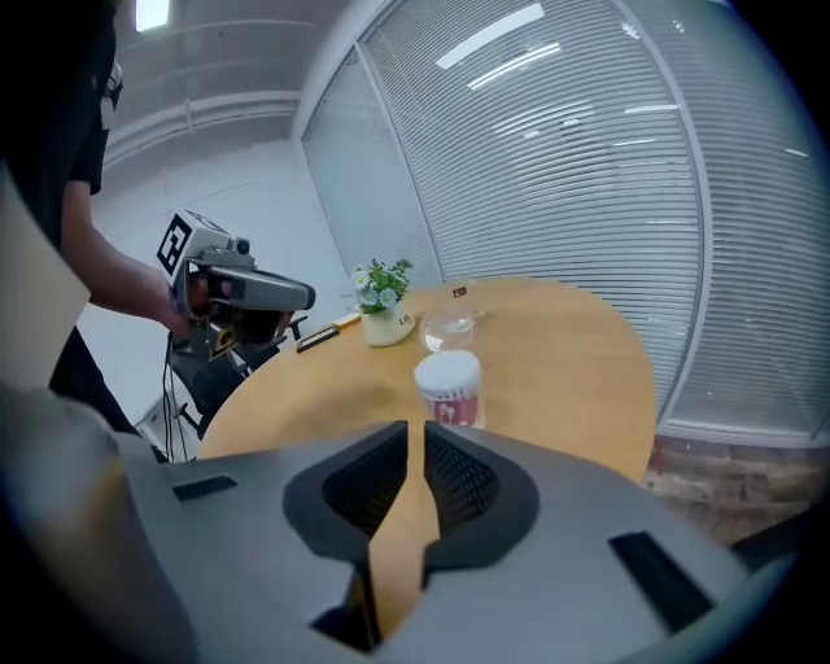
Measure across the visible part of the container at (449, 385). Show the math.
Physical span ~ 5.0 cm
Edges: (418, 388), (480, 388)
Span in pixels = 480 - 418 = 62 px
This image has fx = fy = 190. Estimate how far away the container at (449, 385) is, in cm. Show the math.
Distance from the camera = focal length * physical span / span in pixels = 190 * 5.0 / 62 = 15.3 cm
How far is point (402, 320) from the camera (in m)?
0.429
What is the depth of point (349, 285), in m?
1.754
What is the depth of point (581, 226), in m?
0.492
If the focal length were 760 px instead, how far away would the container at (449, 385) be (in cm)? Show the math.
Distance from the camera = focal length * physical span / span in pixels = 760 * 5.0 / 62 = 61.3 cm
